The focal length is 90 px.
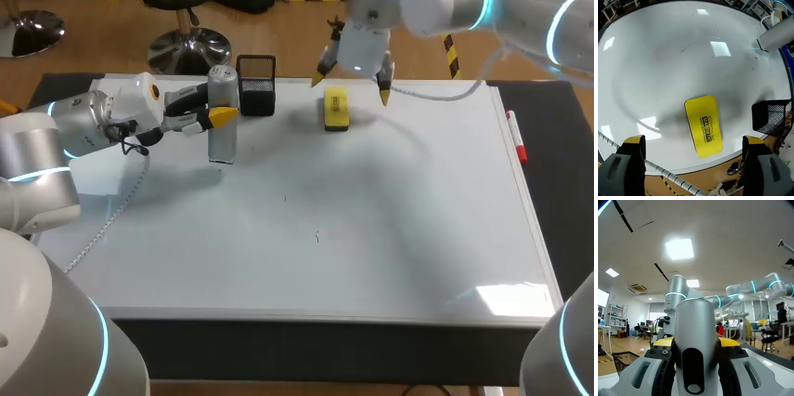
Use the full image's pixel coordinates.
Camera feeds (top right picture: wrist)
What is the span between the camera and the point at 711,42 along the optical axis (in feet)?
0.574

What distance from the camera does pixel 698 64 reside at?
165mm

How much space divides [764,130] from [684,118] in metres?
0.184

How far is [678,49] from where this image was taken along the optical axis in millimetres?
160

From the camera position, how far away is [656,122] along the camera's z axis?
144 mm

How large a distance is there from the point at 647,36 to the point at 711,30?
16.8 centimetres

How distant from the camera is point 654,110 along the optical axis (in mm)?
145

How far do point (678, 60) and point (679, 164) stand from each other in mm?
220

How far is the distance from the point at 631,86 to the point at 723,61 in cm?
20.6

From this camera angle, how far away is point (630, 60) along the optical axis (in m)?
0.140

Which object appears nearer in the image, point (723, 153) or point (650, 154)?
point (650, 154)

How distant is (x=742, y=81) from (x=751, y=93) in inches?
1.62

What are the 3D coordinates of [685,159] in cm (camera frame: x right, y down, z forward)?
(-2.1, 13.0, 14.8)

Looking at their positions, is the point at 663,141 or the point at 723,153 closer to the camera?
the point at 663,141

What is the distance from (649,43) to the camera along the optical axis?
150 mm

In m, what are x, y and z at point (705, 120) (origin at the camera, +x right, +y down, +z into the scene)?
(0.016, 0.036, 0.133)

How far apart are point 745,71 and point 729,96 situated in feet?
0.275

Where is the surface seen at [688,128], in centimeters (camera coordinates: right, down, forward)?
(-1.3, 5.7, 15.4)

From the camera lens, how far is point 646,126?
140 millimetres

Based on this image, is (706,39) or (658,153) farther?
(706,39)

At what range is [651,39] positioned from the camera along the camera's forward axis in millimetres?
151
